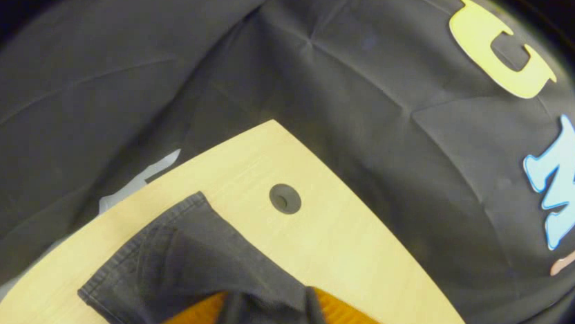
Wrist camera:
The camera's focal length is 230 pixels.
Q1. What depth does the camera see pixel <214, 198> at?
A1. around 32.2 centimetres

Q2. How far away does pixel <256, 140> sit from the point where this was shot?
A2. around 46.5 centimetres

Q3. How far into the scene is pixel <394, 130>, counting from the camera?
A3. around 54.8 centimetres

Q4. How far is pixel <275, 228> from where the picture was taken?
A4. around 33.3 centimetres

